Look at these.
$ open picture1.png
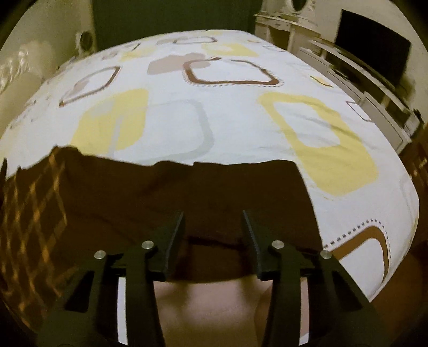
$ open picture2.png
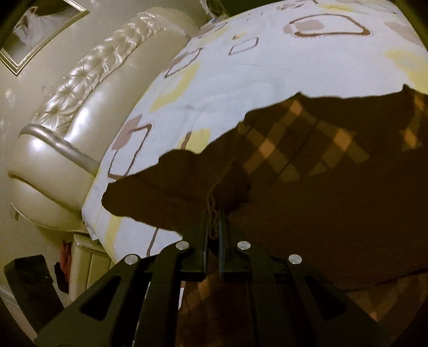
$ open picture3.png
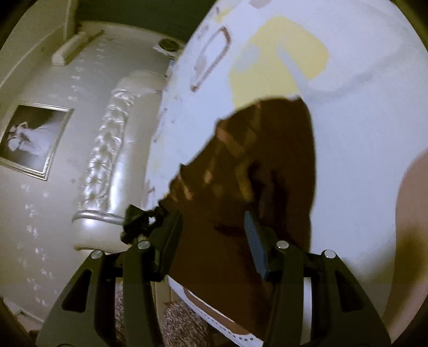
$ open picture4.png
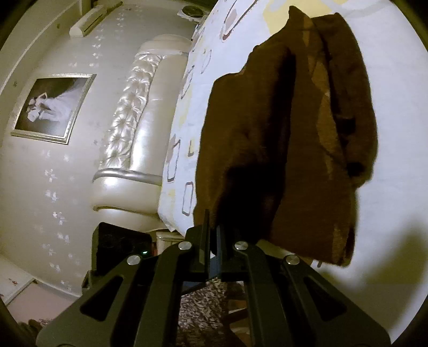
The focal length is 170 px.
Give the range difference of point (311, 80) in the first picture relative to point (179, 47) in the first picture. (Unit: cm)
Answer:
-16.3 centimetres
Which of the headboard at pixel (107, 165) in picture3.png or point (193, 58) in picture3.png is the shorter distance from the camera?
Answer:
point (193, 58) in picture3.png
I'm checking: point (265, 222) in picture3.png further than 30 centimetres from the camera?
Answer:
no
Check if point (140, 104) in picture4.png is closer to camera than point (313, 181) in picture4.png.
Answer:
no
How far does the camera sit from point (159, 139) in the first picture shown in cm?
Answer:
21.3 centimetres
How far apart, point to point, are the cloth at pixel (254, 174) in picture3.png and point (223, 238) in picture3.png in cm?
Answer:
9.6 centimetres
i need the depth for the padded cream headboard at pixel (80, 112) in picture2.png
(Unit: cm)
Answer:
57.4 centimetres
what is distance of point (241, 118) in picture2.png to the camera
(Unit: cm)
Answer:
24.3 centimetres
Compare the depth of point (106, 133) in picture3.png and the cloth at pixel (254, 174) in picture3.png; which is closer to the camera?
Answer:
the cloth at pixel (254, 174) in picture3.png
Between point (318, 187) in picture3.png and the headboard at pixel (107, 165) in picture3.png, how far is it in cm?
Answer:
131.6 centimetres
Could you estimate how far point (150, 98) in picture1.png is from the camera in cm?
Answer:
27.7 centimetres
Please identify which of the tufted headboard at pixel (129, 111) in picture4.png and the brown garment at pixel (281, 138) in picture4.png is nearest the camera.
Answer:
the brown garment
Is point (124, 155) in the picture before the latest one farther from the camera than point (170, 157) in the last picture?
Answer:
yes
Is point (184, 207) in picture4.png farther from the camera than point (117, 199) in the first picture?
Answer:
yes
